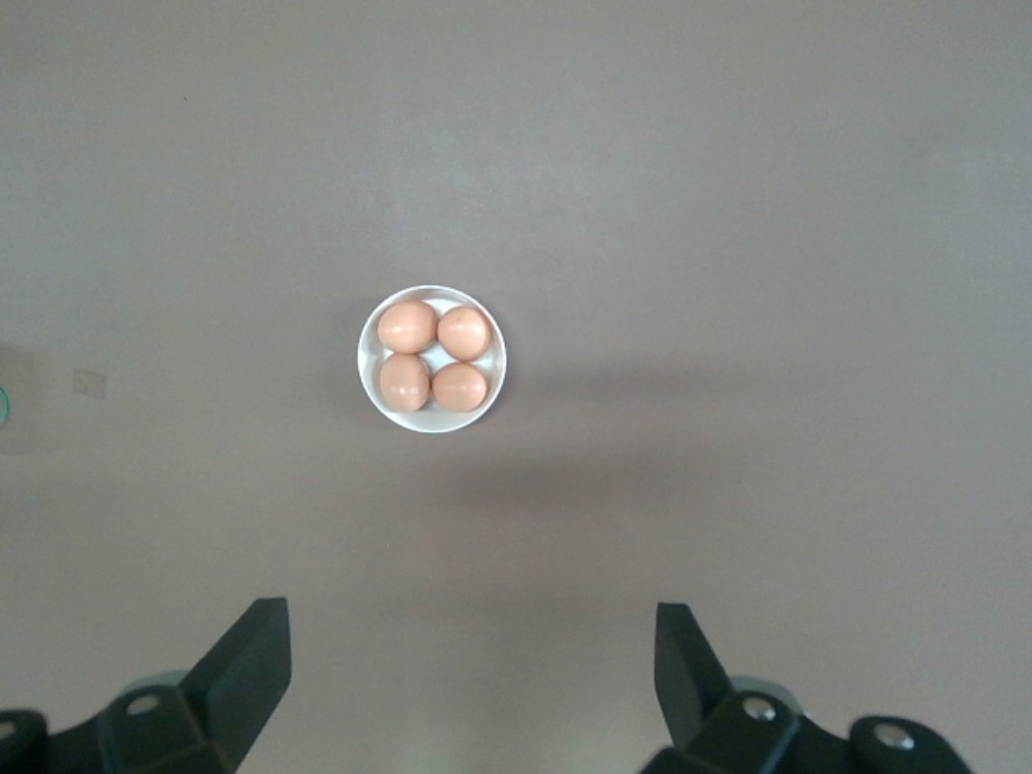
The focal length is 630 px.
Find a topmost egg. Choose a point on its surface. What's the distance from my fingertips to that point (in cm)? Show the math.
Where the fingertips would meet: at (478, 616), depth ≈ 16.4 cm
Topmost egg: at (407, 329), depth ≈ 49.3 cm
Forward = object depth - fingertip depth = 49.3 - 16.4 = 32.9 cm
Right of the fingertips ≈ -7.8 cm
Down from the fingertips ≈ -10.7 cm
Straight-line distance = √(forward² + right² + down²) = √(32.9² + (-7.8)² + (-10.7)²) = 35.5 cm
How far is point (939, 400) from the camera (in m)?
0.551
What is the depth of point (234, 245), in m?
0.530
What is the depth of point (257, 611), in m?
0.139
